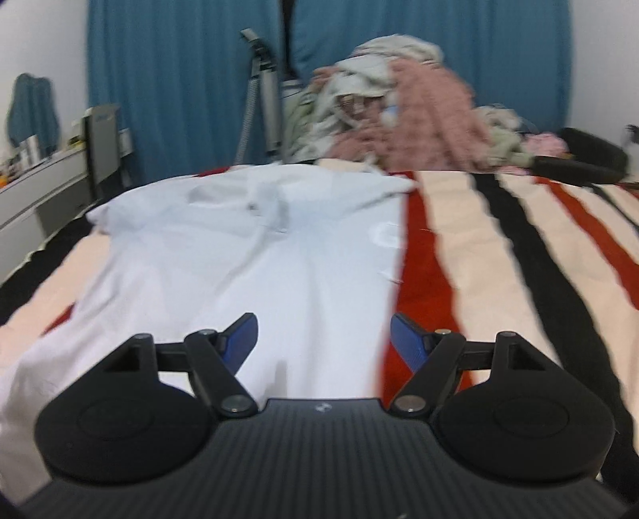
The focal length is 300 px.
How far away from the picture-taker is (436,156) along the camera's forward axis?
0.953 metres

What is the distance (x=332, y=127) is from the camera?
1124 millimetres

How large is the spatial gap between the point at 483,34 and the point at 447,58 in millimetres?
291

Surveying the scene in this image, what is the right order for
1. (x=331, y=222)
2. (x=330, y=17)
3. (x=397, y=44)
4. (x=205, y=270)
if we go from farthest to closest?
1. (x=330, y=17)
2. (x=397, y=44)
3. (x=331, y=222)
4. (x=205, y=270)

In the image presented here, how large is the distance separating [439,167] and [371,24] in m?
0.910

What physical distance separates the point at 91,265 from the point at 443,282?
19.74 inches

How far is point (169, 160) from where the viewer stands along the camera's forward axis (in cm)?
162.8

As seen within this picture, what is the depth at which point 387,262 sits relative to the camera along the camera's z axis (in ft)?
1.120

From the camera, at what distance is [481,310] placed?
293 millimetres

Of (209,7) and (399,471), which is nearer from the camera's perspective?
(399,471)

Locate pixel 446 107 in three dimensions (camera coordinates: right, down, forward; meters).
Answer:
(0.449, -0.523, 0.943)

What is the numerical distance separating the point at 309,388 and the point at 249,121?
4.569ft

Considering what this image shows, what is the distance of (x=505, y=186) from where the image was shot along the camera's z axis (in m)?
0.535

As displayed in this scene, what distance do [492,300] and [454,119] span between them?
885mm

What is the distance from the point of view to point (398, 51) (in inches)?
39.94

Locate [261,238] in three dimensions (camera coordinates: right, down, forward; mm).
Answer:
(-82, -13, 376)

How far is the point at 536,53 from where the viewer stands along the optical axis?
1122 mm

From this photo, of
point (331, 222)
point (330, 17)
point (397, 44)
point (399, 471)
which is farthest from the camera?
point (330, 17)

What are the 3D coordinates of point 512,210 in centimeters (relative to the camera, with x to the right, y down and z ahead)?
(34.0, -6.9, 45.8)

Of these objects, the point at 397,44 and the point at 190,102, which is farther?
the point at 190,102

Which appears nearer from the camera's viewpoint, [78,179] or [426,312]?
[426,312]

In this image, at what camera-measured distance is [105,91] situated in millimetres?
1363

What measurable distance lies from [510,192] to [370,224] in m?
0.346
